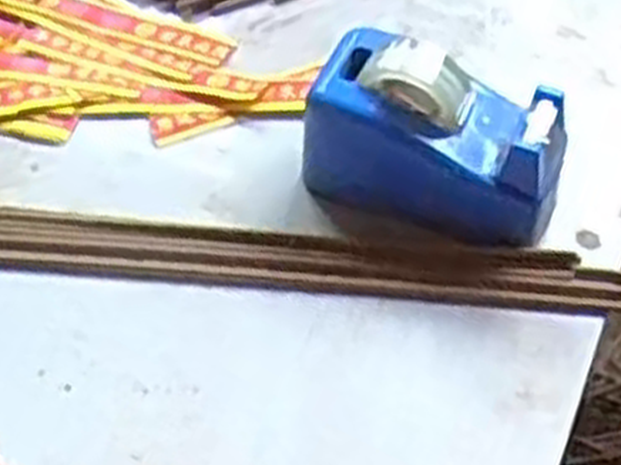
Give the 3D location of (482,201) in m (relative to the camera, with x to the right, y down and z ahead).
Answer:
(0.065, -0.012, 0.431)

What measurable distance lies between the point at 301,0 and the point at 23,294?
205 mm

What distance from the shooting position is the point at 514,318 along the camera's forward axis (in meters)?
0.43

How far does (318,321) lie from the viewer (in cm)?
42.8

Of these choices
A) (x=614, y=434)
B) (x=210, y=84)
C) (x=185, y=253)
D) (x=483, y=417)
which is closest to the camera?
(x=483, y=417)

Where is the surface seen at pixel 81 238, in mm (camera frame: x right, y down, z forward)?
(-90, 2, 449)

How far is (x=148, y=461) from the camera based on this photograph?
1.279 feet

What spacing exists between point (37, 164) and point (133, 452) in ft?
0.48

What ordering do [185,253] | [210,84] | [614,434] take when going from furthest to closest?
[614,434] > [210,84] > [185,253]

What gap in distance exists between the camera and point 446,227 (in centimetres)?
44.1

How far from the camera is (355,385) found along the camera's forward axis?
0.41 m

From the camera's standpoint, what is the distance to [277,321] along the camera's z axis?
0.43m

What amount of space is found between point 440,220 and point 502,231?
0.02 metres

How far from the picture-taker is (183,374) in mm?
413

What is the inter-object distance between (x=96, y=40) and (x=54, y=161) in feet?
0.24

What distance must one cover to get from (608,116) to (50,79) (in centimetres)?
25.0

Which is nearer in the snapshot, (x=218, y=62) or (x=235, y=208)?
(x=235, y=208)

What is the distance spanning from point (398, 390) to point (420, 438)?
0.02m

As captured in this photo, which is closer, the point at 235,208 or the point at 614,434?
the point at 235,208

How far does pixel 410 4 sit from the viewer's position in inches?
21.30

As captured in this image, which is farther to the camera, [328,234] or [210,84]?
[210,84]

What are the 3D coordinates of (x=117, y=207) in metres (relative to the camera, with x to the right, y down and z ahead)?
(-0.080, -0.010, 0.469)

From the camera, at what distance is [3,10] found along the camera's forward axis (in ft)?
1.77
